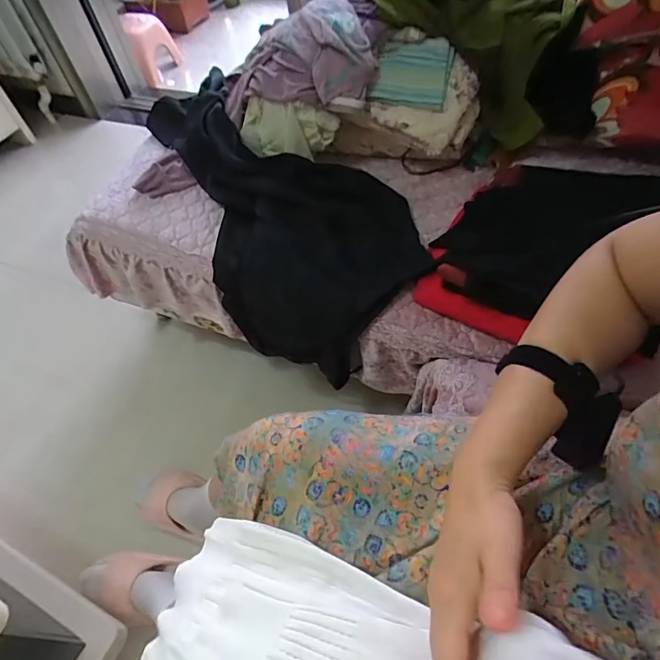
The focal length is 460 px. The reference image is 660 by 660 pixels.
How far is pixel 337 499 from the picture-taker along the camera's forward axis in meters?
0.444

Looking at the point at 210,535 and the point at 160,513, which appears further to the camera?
the point at 160,513

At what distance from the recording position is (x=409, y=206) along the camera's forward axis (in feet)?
2.669

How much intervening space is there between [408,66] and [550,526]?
0.766m

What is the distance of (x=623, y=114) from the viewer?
738mm

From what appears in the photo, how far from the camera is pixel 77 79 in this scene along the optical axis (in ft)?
7.696

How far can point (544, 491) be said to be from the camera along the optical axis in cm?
41.2

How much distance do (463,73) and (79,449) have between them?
113.8 cm

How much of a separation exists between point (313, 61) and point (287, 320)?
46.7 cm

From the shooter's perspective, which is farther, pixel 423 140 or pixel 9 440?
pixel 9 440

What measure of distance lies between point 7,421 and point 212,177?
73.8cm

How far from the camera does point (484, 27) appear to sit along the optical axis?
770mm

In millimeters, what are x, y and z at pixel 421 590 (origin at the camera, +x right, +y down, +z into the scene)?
(83, 234, 410)

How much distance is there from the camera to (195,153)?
957 mm

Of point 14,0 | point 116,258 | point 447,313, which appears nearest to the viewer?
point 447,313

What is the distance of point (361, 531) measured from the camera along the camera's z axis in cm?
44.3

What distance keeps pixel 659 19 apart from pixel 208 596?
0.950 metres

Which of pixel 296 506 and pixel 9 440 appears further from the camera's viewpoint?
pixel 9 440

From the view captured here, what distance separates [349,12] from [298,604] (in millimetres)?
954

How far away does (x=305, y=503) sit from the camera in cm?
44.4

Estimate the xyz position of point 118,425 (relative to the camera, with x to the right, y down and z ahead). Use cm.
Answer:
(-51.5, 23.2, 111.2)

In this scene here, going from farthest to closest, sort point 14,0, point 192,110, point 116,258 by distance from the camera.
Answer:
point 14,0, point 192,110, point 116,258

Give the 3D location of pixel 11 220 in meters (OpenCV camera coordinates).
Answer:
(-1.394, -0.477, 1.996)
